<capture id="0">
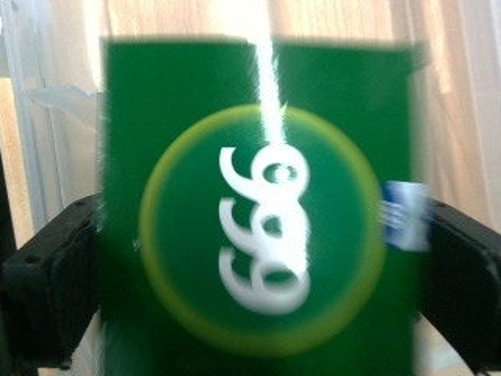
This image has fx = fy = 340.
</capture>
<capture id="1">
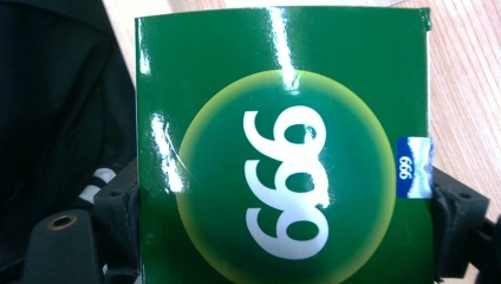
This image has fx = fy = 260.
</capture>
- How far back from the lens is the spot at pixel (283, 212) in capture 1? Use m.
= 0.062
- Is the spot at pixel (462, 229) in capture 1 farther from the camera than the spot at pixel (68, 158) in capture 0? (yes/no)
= no
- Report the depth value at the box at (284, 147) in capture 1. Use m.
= 0.061
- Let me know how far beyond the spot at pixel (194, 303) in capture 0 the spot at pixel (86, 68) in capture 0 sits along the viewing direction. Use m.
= 0.122
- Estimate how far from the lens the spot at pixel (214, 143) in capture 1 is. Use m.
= 0.062
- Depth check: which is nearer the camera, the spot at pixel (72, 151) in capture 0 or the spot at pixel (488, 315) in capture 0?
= spot at pixel (488, 315) in capture 0
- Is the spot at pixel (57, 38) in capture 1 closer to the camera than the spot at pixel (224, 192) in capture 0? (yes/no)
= no
